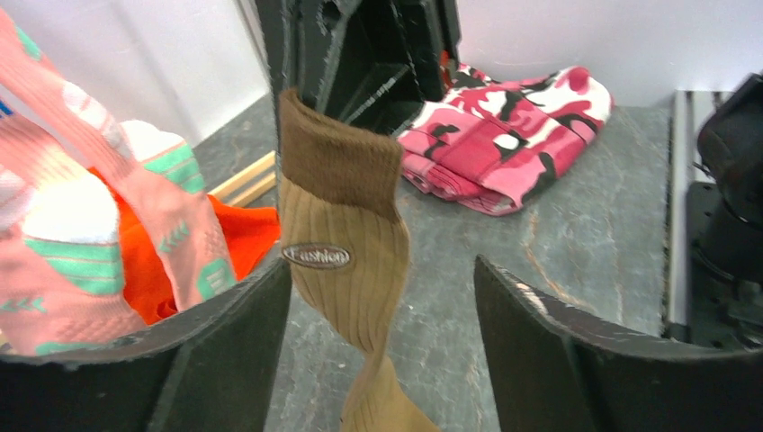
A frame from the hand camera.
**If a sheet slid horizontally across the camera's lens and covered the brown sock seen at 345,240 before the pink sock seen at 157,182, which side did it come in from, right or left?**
right

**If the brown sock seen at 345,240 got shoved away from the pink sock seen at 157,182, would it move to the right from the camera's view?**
yes

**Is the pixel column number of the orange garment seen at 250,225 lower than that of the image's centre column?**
yes

